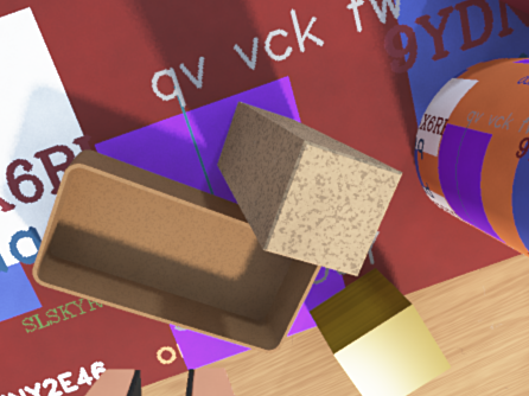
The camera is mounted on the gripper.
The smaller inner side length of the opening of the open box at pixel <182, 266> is 2.3 inches.
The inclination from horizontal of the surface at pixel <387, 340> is 0°.
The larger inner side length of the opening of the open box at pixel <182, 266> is 4.9 inches.
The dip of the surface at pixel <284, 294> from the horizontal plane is 89°.
